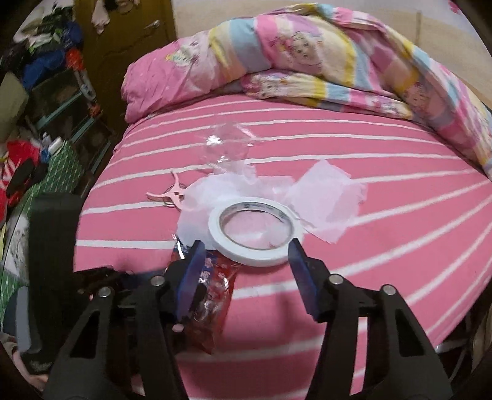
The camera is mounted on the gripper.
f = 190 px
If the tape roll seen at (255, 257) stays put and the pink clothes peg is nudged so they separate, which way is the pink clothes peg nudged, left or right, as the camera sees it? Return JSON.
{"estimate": "left"}
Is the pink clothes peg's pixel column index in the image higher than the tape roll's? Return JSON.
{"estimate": "no"}
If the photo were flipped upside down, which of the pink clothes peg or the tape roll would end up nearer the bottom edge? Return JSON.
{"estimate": "the pink clothes peg"}
